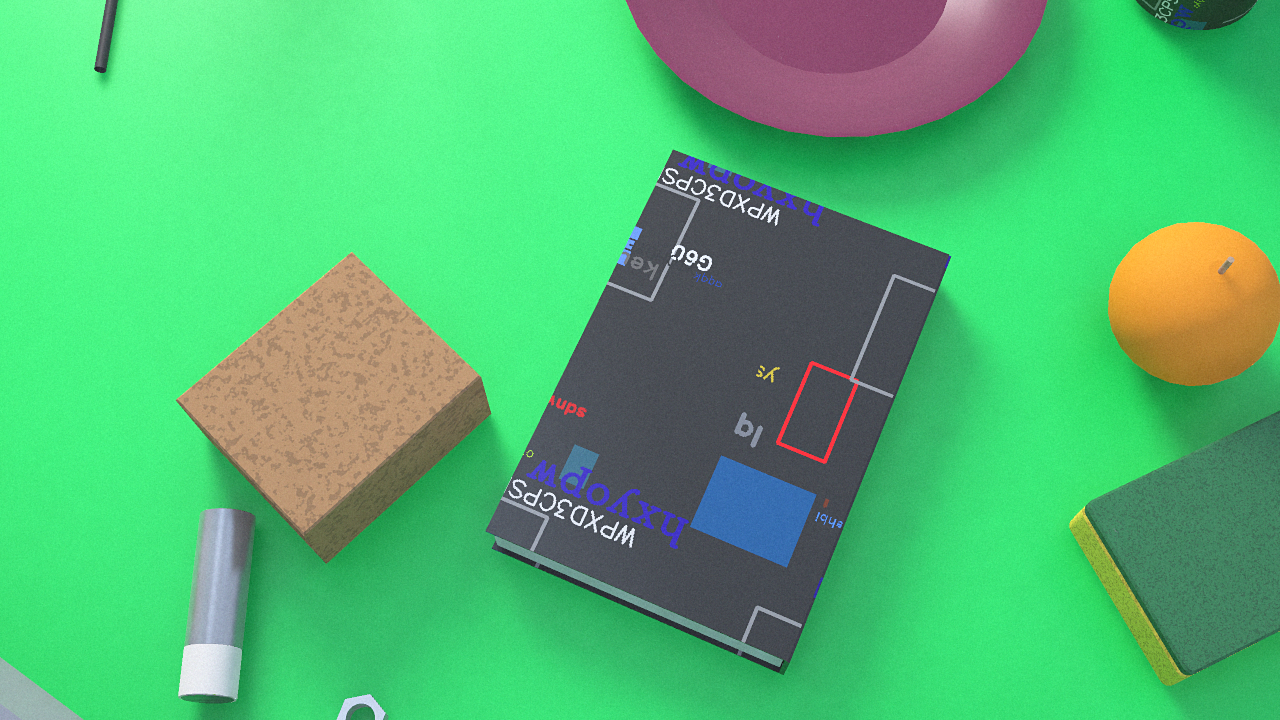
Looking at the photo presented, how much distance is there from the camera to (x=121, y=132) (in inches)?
25.34

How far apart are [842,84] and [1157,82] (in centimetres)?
14.1

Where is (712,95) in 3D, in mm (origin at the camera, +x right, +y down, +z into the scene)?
(31, -113, 627)

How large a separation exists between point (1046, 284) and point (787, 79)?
0.466 ft

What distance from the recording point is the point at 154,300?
613 millimetres

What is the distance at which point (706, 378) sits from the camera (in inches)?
22.52

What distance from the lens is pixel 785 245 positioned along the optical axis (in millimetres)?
594

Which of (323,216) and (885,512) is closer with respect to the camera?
(885,512)

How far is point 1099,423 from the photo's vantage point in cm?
59.3

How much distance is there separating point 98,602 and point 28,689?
5.3 cm

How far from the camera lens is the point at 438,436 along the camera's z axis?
566mm

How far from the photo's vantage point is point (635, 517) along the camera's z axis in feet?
1.808

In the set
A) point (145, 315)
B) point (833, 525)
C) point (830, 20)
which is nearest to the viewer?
point (833, 525)

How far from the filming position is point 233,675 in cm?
54.1

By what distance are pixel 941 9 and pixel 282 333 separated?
1.067ft

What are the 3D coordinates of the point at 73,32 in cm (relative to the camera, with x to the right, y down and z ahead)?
(-25.5, -14.7, 66.3)

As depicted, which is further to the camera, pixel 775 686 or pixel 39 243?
pixel 39 243
